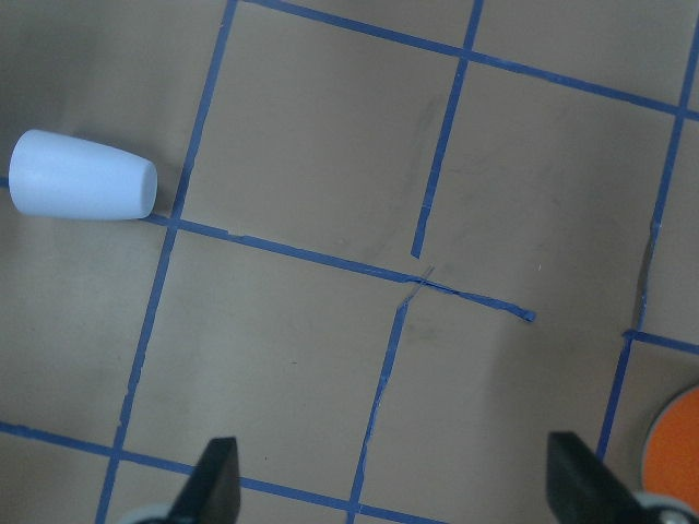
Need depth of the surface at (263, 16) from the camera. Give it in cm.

About 51.5 centimetres.

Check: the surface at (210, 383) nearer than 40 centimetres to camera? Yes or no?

No.

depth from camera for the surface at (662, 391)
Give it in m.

About 0.532 metres.

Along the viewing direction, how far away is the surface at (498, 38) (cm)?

About 52.4 centimetres.

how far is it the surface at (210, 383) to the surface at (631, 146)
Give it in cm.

About 50.1 centimetres.

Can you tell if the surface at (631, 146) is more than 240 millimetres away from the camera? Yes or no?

Yes.

